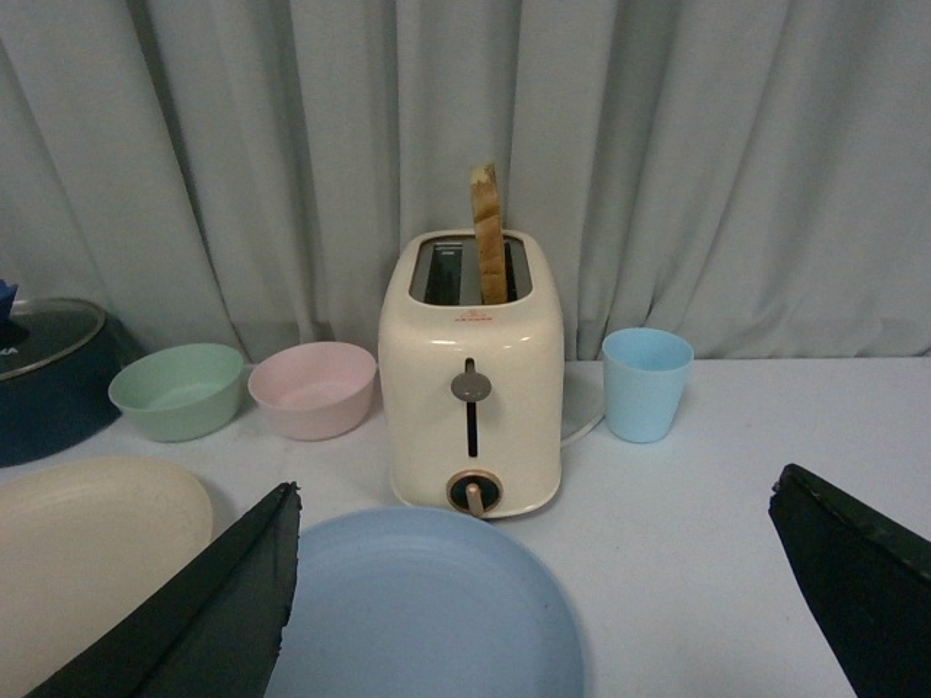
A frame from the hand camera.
If I slice the image with a vertical cut through the gripper, which piece, right or left, would not contain the light blue cup? -> left
A stop to keep the light blue cup from being shoved away by the gripper should go on which side of the light blue cup, right or left, in the camera's view? -> right
